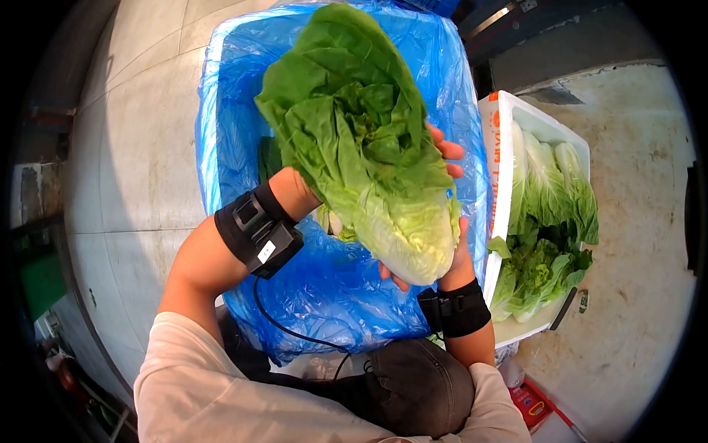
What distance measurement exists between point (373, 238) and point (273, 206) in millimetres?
114

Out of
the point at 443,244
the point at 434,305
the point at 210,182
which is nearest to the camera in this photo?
the point at 443,244

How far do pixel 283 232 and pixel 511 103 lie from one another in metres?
0.455

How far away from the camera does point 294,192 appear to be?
0.784ft

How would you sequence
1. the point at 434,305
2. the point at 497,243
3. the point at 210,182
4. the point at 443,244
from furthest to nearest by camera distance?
the point at 497,243
the point at 434,305
the point at 210,182
the point at 443,244

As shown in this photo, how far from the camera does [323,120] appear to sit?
0.141 metres

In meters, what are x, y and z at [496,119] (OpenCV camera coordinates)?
(0.265, -0.191, 0.343)

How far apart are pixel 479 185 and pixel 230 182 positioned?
394mm

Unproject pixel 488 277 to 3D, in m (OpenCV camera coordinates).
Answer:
(0.256, 0.113, 0.379)

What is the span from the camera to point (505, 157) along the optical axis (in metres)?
0.343

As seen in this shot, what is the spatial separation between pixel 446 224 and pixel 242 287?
0.291 m

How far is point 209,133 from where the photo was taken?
24.6 centimetres

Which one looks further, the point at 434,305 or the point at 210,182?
the point at 434,305

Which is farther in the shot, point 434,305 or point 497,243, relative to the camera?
point 497,243

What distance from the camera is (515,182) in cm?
37.7

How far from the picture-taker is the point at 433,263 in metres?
0.222

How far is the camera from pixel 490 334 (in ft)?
0.987

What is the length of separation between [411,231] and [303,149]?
11.4 centimetres

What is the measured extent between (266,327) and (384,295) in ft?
0.661

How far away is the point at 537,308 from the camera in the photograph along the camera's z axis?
1.403ft

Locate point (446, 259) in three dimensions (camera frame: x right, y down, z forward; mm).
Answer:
(99, 45, 238)

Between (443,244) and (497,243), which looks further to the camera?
(497,243)

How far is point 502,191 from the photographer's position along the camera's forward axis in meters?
0.353
